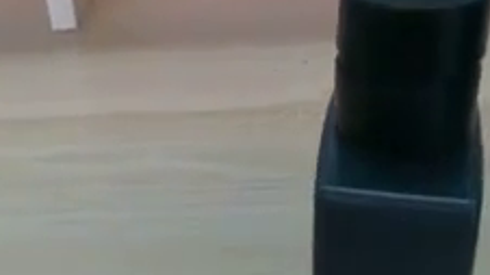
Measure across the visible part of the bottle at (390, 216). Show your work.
True size ≈ 3.2 cm
Endpoints: (315, 212), (480, 221)
Apparent size = √((480 - 315)² + (221 - 212)²) = 165 px
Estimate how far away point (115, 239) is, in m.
0.286
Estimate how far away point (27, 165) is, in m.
0.339
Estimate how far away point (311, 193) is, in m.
0.294
